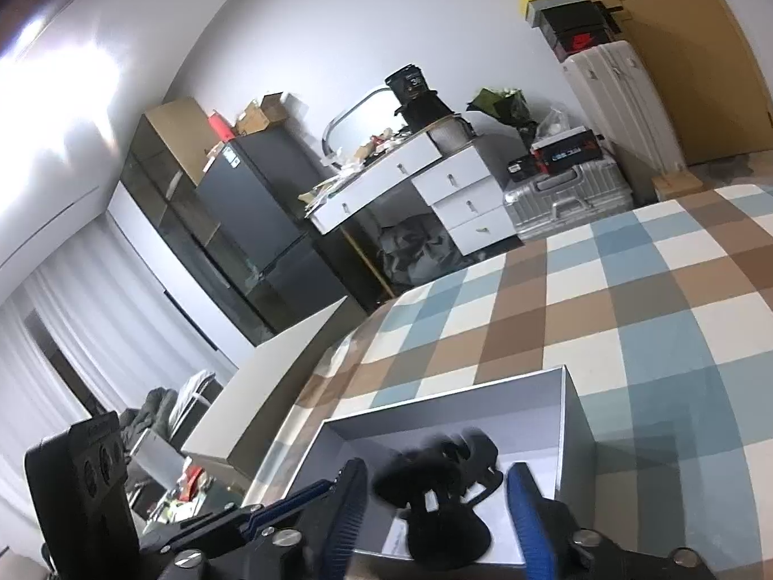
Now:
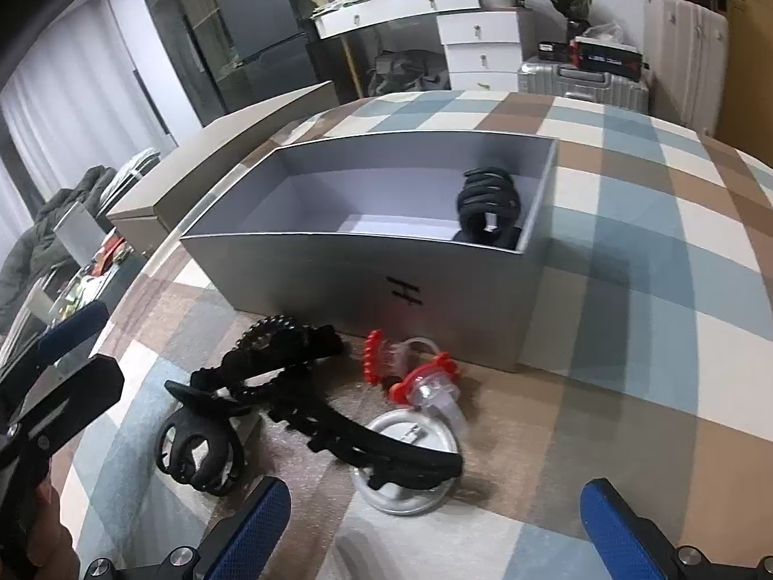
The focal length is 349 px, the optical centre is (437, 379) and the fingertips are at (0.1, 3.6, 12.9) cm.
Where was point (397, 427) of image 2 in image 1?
out of view
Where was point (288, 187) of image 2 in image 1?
[349, 450]
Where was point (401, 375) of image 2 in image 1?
out of view
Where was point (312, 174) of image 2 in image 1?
[367, 437]
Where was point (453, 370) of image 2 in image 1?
out of view
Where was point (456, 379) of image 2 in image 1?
out of view
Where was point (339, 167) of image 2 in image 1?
[387, 430]
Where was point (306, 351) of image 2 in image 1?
out of view
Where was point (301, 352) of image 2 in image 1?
out of view
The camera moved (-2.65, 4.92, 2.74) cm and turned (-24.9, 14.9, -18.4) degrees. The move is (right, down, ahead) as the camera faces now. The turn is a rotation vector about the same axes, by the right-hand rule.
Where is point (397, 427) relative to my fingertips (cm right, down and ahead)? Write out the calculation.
In image 1: out of view, so can't triangulate
Estimated depth ~ 13.9 cm
Right of the camera = (x - centre x) * depth / focal length = (397 - 437) * 13.9 / 349 = -1.6 cm
Down from the camera = (y - centre y) * depth / focal length = (427 - 379) * 13.9 / 349 = 1.9 cm
Offset = (right, down, depth) - fingertips = (-1.6, 1.9, 13.9) - (0.1, 3.6, 12.9) = (-1.7, -1.7, 1.0) cm
Would closing now pinch that exact spot? maybe
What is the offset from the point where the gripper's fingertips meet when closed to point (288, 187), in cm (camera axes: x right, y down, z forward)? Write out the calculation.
In image 1: (349, 450)
Lens distortion: too large to triangulate
Estimated depth ~ 20.4 cm
Right of the camera ~ -10.6 cm
Down from the camera ~ -13.7 cm
Offset = (right, down, depth) - fingertips = (-10.6, -13.7, 20.4) - (0.1, 3.6, 12.9) = (-10.7, -17.3, 7.5) cm
Would closing now pinch that exact spot? no
